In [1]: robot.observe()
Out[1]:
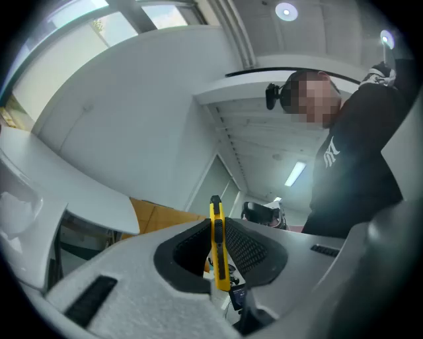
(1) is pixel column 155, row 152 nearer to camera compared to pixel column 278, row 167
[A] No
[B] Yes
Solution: B
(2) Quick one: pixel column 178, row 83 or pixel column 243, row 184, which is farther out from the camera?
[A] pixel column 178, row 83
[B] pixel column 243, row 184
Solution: B
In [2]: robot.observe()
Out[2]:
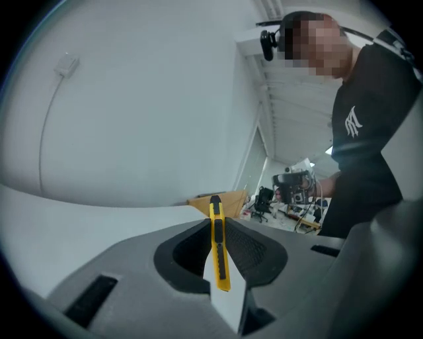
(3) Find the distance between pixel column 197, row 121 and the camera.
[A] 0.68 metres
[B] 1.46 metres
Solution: A
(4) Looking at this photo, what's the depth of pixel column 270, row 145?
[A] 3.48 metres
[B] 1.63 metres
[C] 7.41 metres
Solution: A
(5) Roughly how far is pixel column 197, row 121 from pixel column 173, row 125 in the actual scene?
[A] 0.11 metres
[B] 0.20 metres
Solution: B
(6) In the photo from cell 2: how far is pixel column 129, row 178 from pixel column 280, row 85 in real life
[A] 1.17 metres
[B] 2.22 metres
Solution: B
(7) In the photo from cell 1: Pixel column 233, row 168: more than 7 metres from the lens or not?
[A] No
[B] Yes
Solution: A
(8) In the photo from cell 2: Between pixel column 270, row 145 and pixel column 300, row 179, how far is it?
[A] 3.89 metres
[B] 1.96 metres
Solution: A
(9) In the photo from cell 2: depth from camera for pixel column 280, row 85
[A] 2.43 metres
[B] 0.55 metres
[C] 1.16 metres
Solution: C
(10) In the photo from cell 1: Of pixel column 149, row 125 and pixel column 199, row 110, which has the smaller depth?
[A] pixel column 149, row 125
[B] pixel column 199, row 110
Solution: A
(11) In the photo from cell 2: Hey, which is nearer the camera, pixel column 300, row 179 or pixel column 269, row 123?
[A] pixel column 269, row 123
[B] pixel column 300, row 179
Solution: B
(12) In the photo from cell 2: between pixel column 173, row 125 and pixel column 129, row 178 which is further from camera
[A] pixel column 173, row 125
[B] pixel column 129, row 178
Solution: A
